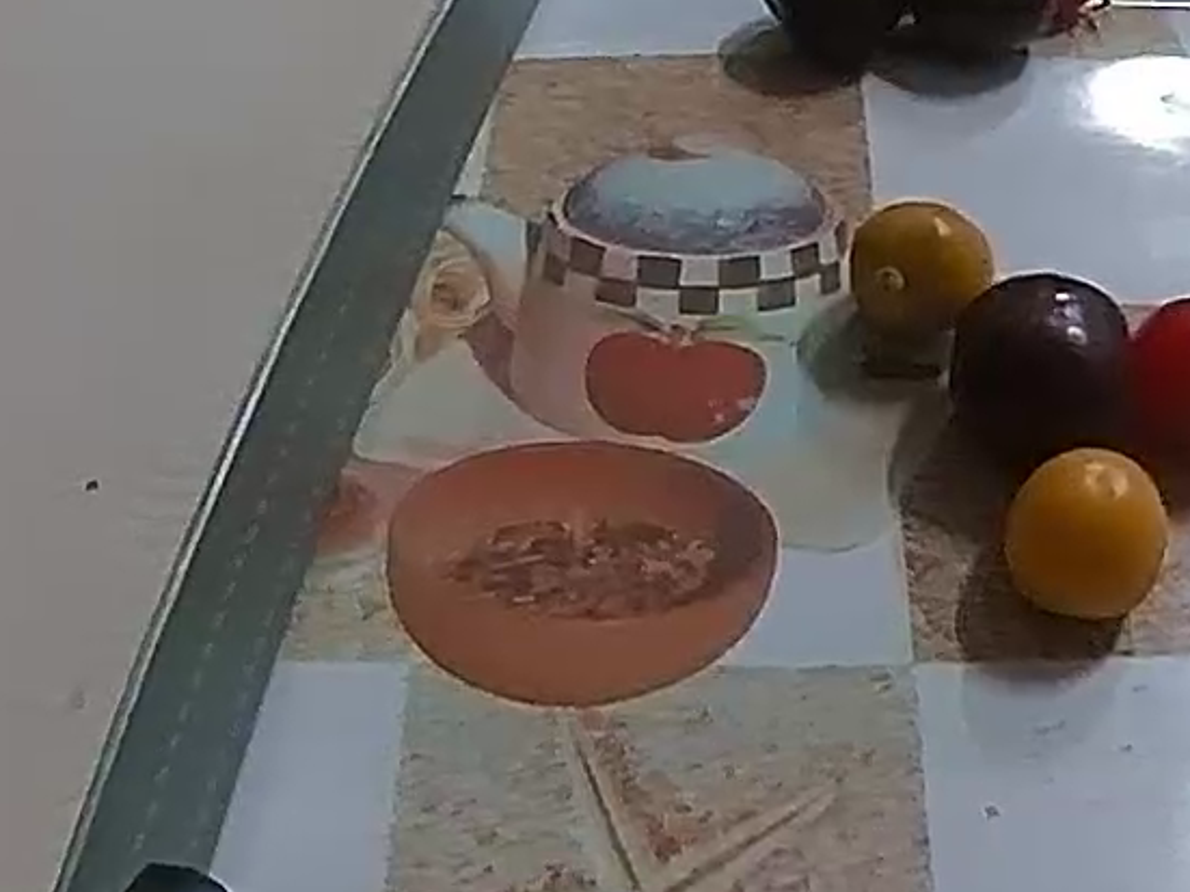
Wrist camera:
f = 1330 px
the yellow fruit near [1085, 525] measured width: 0.02 metres
the yellow fruit near [1085, 525] camera distance: 0.17 metres
